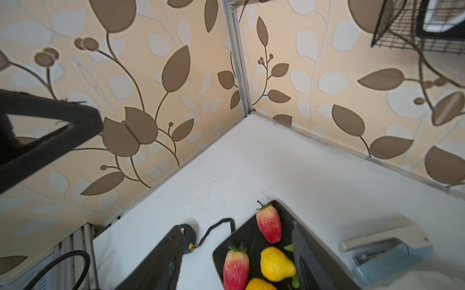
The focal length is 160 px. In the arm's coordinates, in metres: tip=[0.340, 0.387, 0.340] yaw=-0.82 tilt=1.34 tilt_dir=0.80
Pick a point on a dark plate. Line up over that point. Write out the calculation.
Dark plate: pixel (247, 235)
Going straight down, the gripper lands: below the image
Gap right in the image ≈ -0.033 m
Gap up in the image ≈ 0.122 m
Image right, in the arm's axes = (cos(yaw), sin(yaw)) = (cos(-0.82), sin(-0.82)) = (0.682, -0.731)
Image up, in the arm's axes = (-sin(yaw), cos(yaw)) = (0.731, 0.682)
Move = gap right × image right + gap up × image up = -0.033 × (0.682, -0.731) + 0.122 × (0.731, 0.682) = (0.067, 0.107) m
New position = tip + move = (0.340, 0.387) + (0.067, 0.107) = (0.407, 0.494) m
Distance to move = √(0.067² + 0.107²) = 0.126 m
Already lined up (within 0.02 m)? 0.126 ≥ 0.02, so no
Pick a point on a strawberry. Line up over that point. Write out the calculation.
Strawberry: pixel (268, 221)
Going straight down, the gripper lands: below the image
Gap right in the image ≈ 0.021 m
Gap up in the image ≈ 0.129 m
Image right, in the arm's axes = (cos(yaw), sin(yaw)) = (cos(-0.82), sin(-0.82)) = (0.682, -0.731)
Image up, in the arm's axes = (-sin(yaw), cos(yaw)) = (0.731, 0.682)
Move = gap right × image right + gap up × image up = 0.021 × (0.682, -0.731) + 0.129 × (0.731, 0.682) = (0.109, 0.073) m
New position = tip + move = (0.340, 0.387) + (0.109, 0.073) = (0.449, 0.460) m
Distance to move = √(0.109² + 0.073²) = 0.131 m
Already lined up (within 0.02 m)? 0.131 ≥ 0.02, so no
